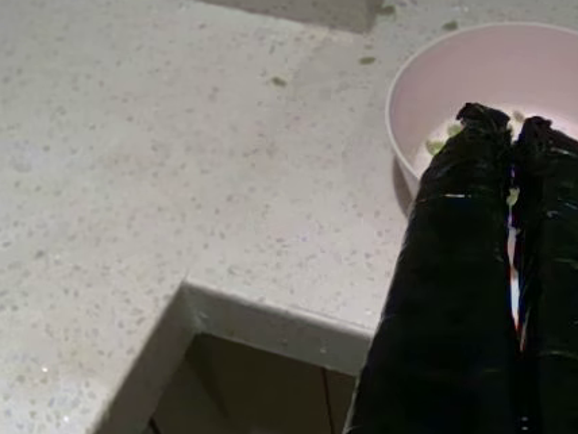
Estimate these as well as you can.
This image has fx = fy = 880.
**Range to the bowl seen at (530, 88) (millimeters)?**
about 411 mm

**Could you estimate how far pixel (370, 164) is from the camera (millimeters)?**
about 413 mm

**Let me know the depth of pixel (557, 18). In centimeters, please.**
about 46.9 cm

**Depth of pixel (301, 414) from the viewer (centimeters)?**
about 43.2 cm

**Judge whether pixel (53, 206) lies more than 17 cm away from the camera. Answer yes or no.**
yes

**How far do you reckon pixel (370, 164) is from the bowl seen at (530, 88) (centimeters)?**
about 8.5 cm

